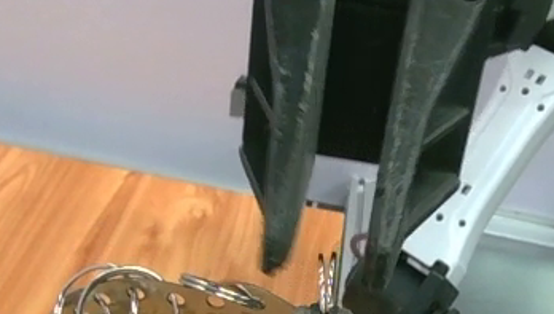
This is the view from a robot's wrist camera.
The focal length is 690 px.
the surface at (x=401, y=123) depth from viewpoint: 0.165 m
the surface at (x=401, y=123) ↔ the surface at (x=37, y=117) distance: 0.800 m
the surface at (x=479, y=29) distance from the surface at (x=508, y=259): 0.665 m
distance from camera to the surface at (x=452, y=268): 0.514 m
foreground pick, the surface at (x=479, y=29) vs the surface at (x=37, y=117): the surface at (x=479, y=29)
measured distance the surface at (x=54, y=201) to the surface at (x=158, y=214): 0.111 m
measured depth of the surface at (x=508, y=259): 0.792 m
